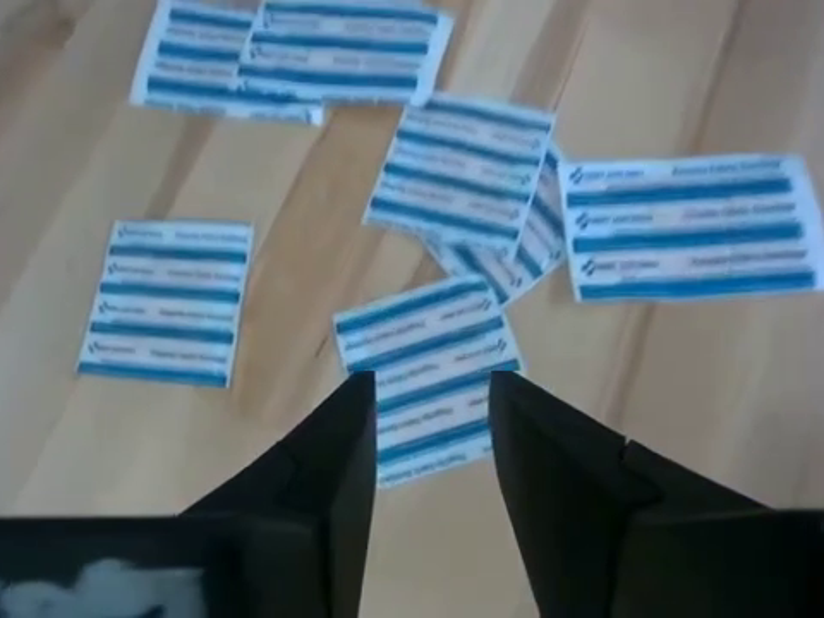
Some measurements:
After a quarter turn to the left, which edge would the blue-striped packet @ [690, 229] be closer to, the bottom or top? top
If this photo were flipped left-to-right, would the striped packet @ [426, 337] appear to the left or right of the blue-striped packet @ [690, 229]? right
